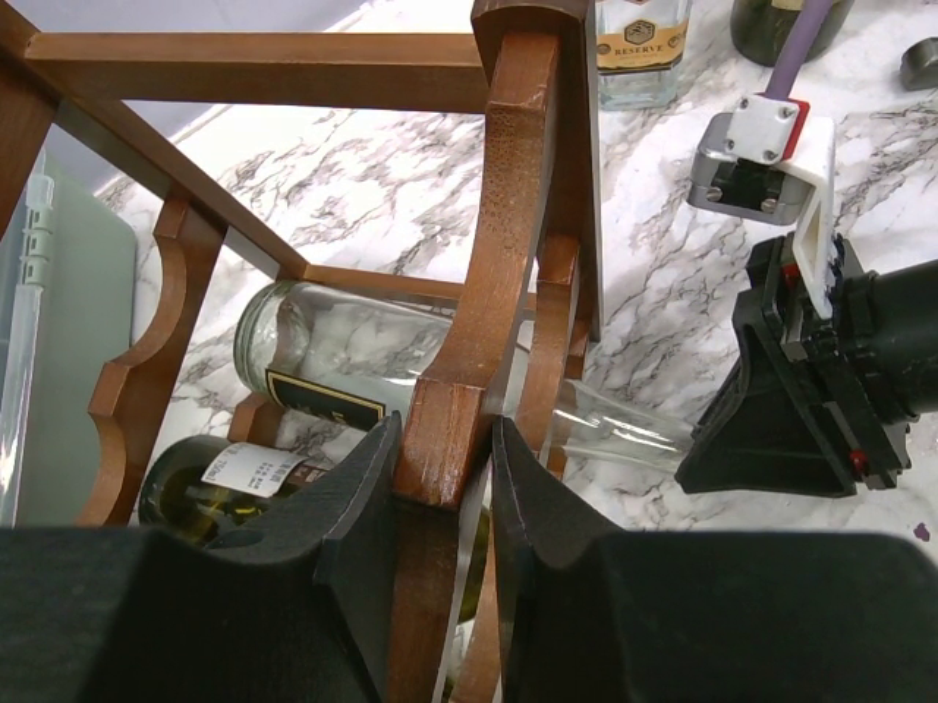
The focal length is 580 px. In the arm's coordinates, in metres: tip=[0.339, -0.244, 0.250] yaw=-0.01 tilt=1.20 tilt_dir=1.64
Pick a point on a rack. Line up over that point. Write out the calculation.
Rack: pixel (522, 72)
Going straight down, the gripper lands at: (447, 431)
Gap right in the image ~ 0.026 m
Gap up in the image ~ 0.082 m
Image right, in the arm's axes = (cos(yaw), sin(yaw)) = (cos(-0.01), sin(-0.01)) = (1.000, -0.010)
Image up, in the arm's axes = (-sin(yaw), cos(yaw)) = (0.010, 1.000)
Move = gap right * image right + gap up * image up = 0.026 * (1.000, -0.010) + 0.082 * (0.010, 1.000) = (0.027, 0.082) m
Goal = tip + move = (0.339, -0.244) + (0.027, 0.082) = (0.366, -0.162) m
Length of the move = sqrt(0.027**2 + 0.082**2) = 0.086 m
Lined up before moving (within 0.02 m)? 0.086 >= 0.02, so no
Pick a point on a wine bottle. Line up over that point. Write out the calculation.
Wine bottle: pixel (333, 355)
Going straight down, the gripper lands at: (447, 431)
Gap right in the image ~ -0.103 m
Gap up in the image ~ 0.075 m
Image right, in the arm's axes = (cos(yaw), sin(yaw)) = (cos(-0.01), sin(-0.01)) = (1.000, -0.010)
Image up, in the arm's axes = (-sin(yaw), cos(yaw)) = (0.010, 1.000)
Move = gap right * image right + gap up * image up = -0.103 * (1.000, -0.010) + 0.075 * (0.010, 1.000) = (-0.102, 0.076) m
Goal = tip + move = (0.339, -0.244) + (-0.102, 0.076) = (0.237, -0.168) m
Length of the move = sqrt((-0.102)**2 + 0.076**2) = 0.127 m
Lined up before moving (within 0.02 m)? 0.127 >= 0.02, so no
